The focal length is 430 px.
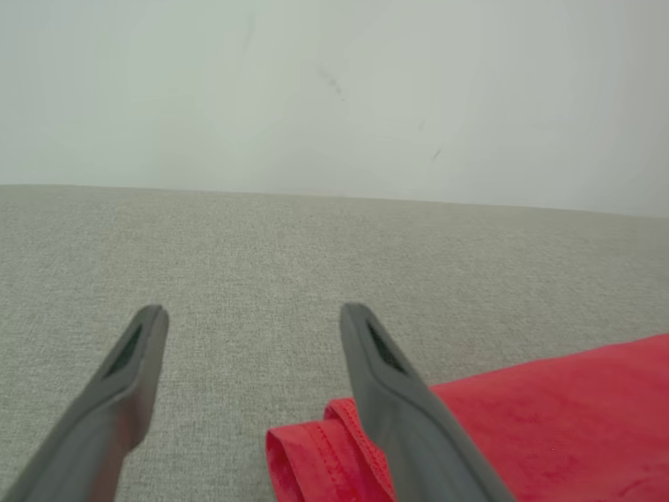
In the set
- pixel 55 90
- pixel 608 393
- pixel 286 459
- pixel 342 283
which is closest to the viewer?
pixel 286 459

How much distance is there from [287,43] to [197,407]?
460mm

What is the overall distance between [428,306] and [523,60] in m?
0.451

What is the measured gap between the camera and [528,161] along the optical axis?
0.673 meters

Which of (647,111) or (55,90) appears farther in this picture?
(647,111)

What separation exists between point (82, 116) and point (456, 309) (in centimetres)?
50.4

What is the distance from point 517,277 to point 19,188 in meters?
0.436

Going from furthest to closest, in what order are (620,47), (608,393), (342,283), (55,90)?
(620,47) > (55,90) > (342,283) > (608,393)

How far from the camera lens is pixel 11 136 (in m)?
0.503

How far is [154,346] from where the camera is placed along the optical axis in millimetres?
85

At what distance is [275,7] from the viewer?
1.625 ft

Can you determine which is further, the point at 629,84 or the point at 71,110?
the point at 629,84

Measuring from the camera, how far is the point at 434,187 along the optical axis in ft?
2.181

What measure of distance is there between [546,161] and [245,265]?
0.543m

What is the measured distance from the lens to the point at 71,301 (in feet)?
0.754

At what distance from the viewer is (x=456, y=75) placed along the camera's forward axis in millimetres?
585

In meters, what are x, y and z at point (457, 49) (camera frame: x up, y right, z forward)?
(0.246, 0.148, 0.567)

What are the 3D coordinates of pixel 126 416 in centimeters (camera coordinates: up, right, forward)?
(-2.9, -3.6, 7.0)

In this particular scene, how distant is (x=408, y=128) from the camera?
1.994 ft

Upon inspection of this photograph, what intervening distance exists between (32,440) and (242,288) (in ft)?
0.454

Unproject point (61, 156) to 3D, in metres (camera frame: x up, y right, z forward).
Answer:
(0.131, -0.370, 0.530)

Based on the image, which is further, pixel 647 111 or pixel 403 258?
pixel 647 111

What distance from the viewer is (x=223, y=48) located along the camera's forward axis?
0.505 metres
